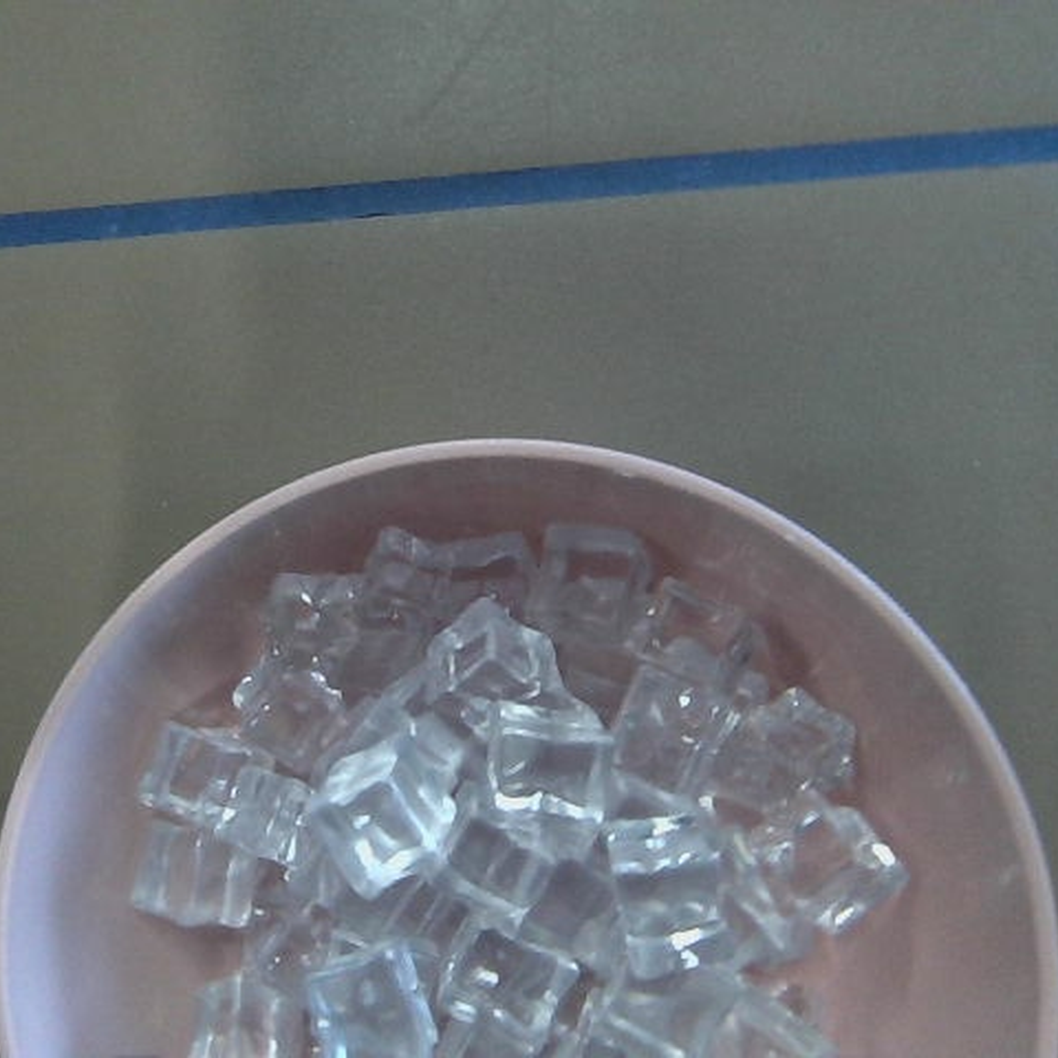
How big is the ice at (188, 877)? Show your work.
True span ≈ 2.9 cm
Edge pixels: (138, 861), (252, 897)
Span in the image = √((252 − 138)² + (897 − 861)²) = 120 px
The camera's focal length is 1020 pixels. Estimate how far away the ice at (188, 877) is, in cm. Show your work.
Distance from the camera = focal length × true span ÷ span in the image = 1020 × 2.9 ÷ 120 = 24.6 cm
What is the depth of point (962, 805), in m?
0.199
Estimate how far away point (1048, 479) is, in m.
0.277
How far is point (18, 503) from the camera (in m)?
0.308
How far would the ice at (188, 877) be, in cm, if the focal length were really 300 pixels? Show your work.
Distance from the camera = focal length × true span ÷ span in the image = 300 × 2.9 ÷ 120 = 7.2 cm
